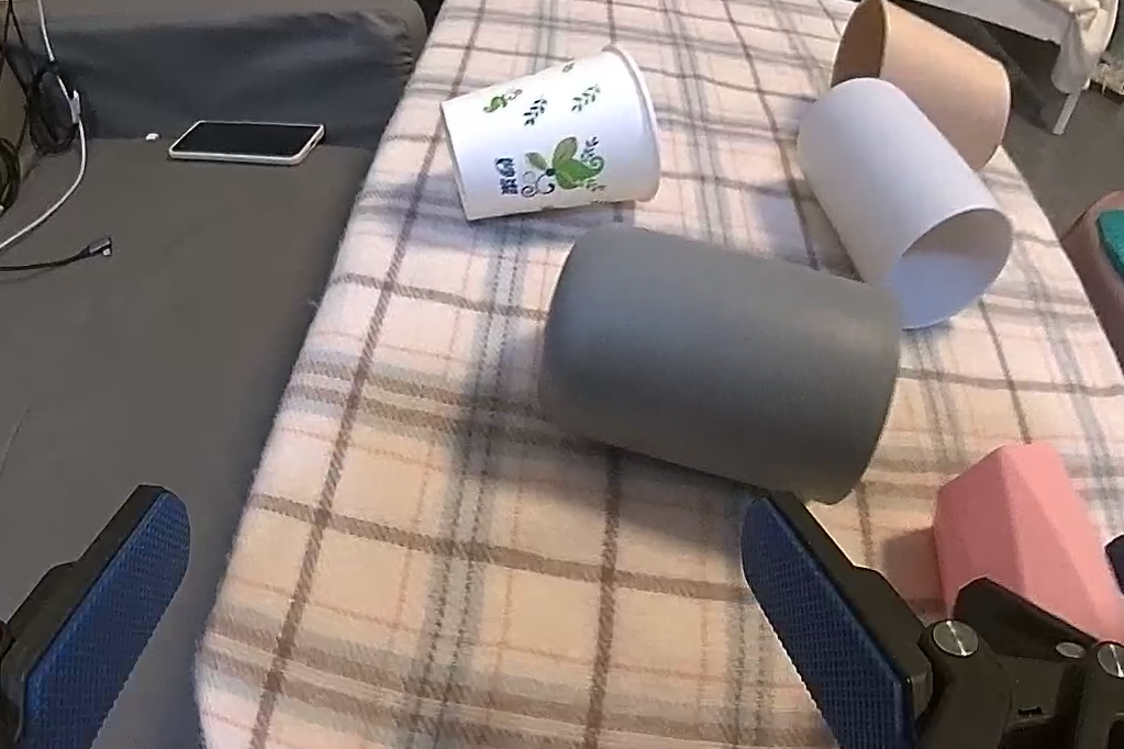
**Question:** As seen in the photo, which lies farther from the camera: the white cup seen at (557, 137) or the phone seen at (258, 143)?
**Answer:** phone

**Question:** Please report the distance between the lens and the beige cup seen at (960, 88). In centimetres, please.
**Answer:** 27

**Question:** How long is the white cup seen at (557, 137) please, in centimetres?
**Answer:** 8

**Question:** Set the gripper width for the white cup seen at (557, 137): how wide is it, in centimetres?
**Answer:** 6

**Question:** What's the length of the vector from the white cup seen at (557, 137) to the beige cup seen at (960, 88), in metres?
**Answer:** 0.23

